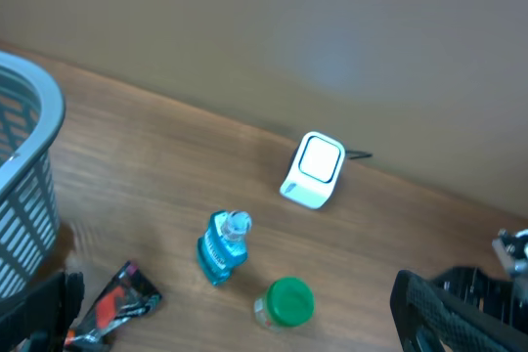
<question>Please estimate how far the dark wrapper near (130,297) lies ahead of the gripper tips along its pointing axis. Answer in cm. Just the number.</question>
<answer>26.1</answer>
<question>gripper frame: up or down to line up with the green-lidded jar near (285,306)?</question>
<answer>down</answer>
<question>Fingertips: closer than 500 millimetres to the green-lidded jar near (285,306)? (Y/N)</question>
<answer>Y</answer>
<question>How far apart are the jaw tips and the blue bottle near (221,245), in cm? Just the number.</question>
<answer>32.6</answer>
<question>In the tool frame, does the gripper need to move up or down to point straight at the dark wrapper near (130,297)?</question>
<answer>down</answer>
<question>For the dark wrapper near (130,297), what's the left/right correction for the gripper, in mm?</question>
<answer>left: 150</answer>
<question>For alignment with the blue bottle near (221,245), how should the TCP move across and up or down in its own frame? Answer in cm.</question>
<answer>left: 1.7 and down: 19.2</answer>
